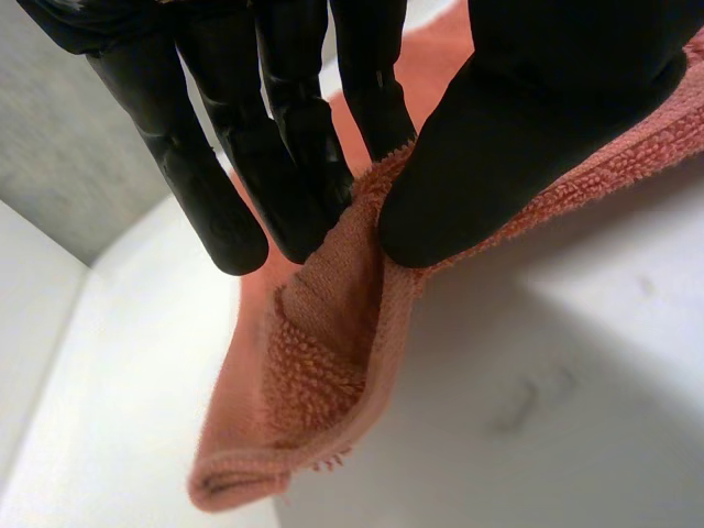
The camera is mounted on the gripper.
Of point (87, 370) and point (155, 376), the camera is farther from point (87, 370).
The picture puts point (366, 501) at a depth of 12.7 cm.
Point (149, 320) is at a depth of 31.9 cm.
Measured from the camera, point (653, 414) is 9.8 cm away.
